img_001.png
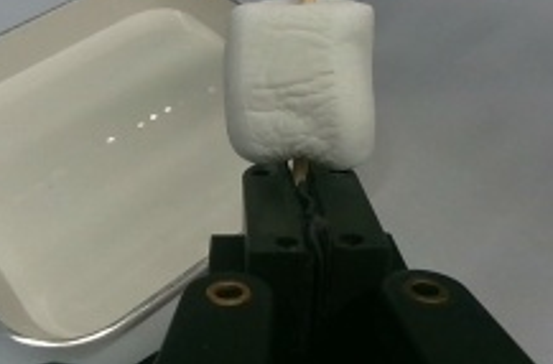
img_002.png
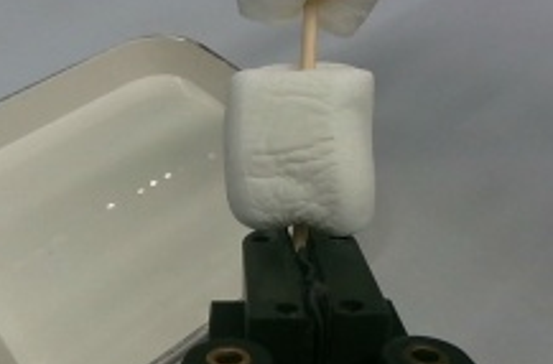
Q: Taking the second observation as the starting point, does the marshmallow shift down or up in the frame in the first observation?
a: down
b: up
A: b
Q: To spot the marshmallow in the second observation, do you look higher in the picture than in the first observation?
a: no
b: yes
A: a
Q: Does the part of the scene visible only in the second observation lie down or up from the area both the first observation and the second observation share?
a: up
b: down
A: a
